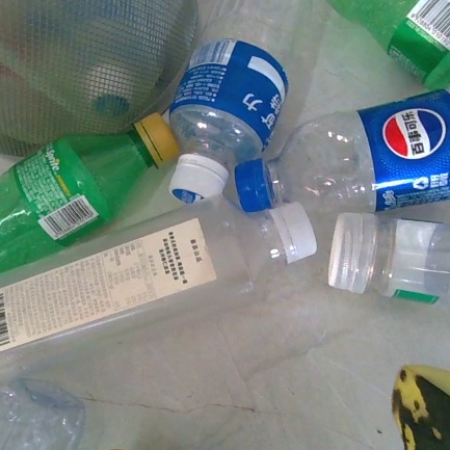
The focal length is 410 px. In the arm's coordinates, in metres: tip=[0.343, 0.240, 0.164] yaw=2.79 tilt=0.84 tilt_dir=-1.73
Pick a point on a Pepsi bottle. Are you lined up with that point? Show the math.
Pepsi bottle: at (443, 144)
Spot straight below the gripper: (245, 389)
Gap right in the image ≈ 0.105 m
Gap up in the image ≈ 0.107 m
Image right, in the arm's axes = (cos(yaw), sin(yaw)) = (cos(2.79), sin(2.79)) = (-0.939, 0.344)
Image up, in the arm's axes = (-sin(yaw), cos(yaw)) = (-0.344, -0.939)
Move = gap right × image right + gap up × image up = 0.105 × (-0.939, 0.344) + 0.107 × (-0.344, -0.939) = (-0.135, -0.064) m
Goal = tip + move = (0.343, 0.240) + (-0.135, -0.064) = (0.208, 0.176) m
Length of the move = √((-0.135)² + (-0.064)²) = 0.149 m
Lined up (within 0.02 m)? 0.149 ≥ 0.02, so no
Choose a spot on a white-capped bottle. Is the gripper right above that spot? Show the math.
White-capped bottle: at (231, 96)
Spot straight below the gripper: (245, 389)
Gap right in the image ≈ 0.007 m (measured in the arm's xy plane; from this camera angle, the point appears left of the landing spot)
Gap up in the image ≈ 0.150 m
Image right, in the arm's axes = (cos(yaw), sin(yaw)) = (cos(2.79), sin(2.79)) = (-0.939, 0.344)
Image up, in the arm's axes = (-sin(yaw), cos(yaw)) = (-0.344, -0.939)
Move = gap right × image right + gap up × image up = 0.007 × (-0.939, 0.344) + 0.150 × (-0.344, -0.939) = (-0.058, -0.138) m
Goal = tip + move = (0.343, 0.240) + (-0.058, -0.138) = (0.285, 0.102) m
Length of the move = √((-0.058)² + (-0.138)²) = 0.150 m
Lined up (within 0.02 m)? 0.150 ≥ 0.02, so no
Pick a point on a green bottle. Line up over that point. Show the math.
Green bottle: at (59, 194)
Spot straight below the gripper: (245, 389)
Gap right in the image ≈ -0.094 m
Gap up in the image ≈ 0.104 m
Image right, in the arm's axes = (cos(yaw), sin(yaw)) = (cos(2.79), sin(2.79)) = (-0.939, 0.344)
Image up, in the arm's axes = (-sin(yaw), cos(yaw)) = (-0.344, -0.939)
Move = gap right × image right + gap up × image up = -0.094 × (-0.939, 0.344) + 0.104 × (-0.344, -0.939) = (0.052, -0.130) m
Goal = tip + move = (0.343, 0.240) + (0.052, -0.130) = (0.395, 0.110) m
Length of the move = √(0.052² + (-0.130)²) = 0.140 m
Lined up before moving (within 0.02 m)? 0.140 ≥ 0.02, so no
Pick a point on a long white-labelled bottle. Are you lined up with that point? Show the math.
Long white-labelled bottle: at (199, 257)
Spot straight below the gripper: (245, 389)
Gap right in the image ≈ -0.014 m
Gap up in the image ≈ 0.061 m
Image right, in the arm's axes = (cos(yaw), sin(yaw)) = (cos(2.79), sin(2.79)) = (-0.939, 0.344)
Image up, in the arm's axes = (-sin(yaw), cos(yaw)) = (-0.344, -0.939)
Move = gap right × image right + gap up × image up = -0.014 × (-0.939, 0.344) + 0.061 × (-0.344, -0.939) = (-0.008, -0.062) m
Goal = tip + move = (0.343, 0.240) + (-0.008, -0.062) = (0.335, 0.178) m
Length of the move = √((-0.008)² + (-0.062)²) = 0.063 m
Lined up (within 0.02 m)? 0.063 ≥ 0.02, so no
